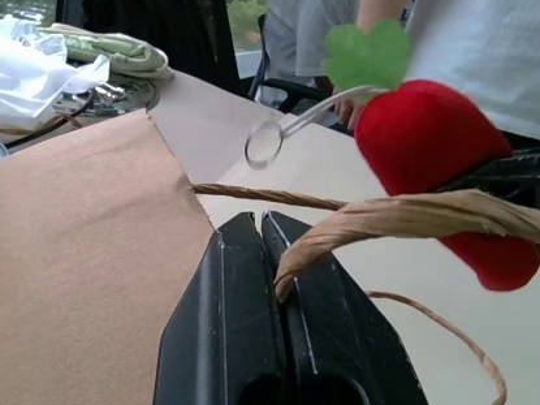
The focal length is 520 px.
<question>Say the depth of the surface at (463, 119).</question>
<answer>roughly 15.6 cm</answer>
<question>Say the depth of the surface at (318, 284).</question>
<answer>roughly 6.9 cm</answer>
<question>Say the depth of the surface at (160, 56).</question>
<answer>roughly 69.8 cm</answer>
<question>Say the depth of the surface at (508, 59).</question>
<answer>roughly 80.1 cm</answer>
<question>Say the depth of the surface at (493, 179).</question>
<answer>roughly 15.7 cm</answer>
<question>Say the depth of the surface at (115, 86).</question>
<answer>roughly 62.4 cm</answer>
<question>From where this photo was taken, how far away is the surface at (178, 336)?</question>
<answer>roughly 6.3 cm</answer>
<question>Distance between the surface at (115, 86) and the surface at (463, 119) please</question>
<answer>roughly 54.5 cm</answer>
